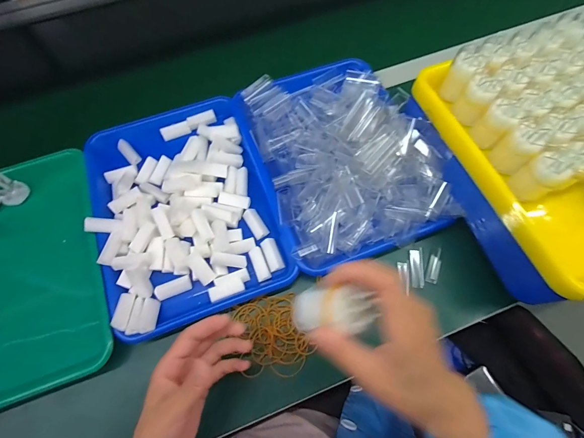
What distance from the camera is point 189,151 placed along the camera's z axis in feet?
1.567

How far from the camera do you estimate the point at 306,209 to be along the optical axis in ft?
1.399

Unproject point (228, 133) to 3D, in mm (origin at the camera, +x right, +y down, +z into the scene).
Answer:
(-102, -138, 497)

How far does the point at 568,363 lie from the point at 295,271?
55.2 centimetres

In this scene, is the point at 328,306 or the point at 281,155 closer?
the point at 328,306

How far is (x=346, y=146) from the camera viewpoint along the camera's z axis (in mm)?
434

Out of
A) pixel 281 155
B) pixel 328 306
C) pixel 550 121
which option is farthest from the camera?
pixel 281 155

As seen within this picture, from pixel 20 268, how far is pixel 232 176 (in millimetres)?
363

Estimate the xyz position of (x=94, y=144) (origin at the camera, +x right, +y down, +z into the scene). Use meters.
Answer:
(-0.308, -0.116, 0.484)

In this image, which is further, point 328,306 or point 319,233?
point 319,233

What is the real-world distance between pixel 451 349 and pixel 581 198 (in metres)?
0.398

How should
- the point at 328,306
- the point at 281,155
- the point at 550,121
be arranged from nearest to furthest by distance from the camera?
the point at 328,306, the point at 550,121, the point at 281,155

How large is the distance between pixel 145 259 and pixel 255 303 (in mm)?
159

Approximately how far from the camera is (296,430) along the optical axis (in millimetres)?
385

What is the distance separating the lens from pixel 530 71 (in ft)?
1.235

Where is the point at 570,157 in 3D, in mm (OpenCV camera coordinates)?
(297, -66, 330)

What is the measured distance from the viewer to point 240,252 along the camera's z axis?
1.421 feet

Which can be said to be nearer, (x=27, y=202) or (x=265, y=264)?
(x=265, y=264)

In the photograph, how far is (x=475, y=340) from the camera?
0.671 m

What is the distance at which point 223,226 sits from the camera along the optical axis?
1.423 feet

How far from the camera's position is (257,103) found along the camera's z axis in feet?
1.669

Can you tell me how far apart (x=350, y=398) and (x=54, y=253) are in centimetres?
52.2

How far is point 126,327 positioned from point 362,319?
300 millimetres
